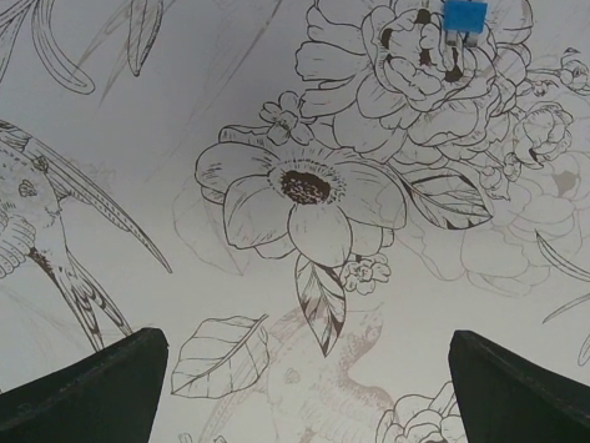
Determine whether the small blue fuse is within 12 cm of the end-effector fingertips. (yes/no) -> No
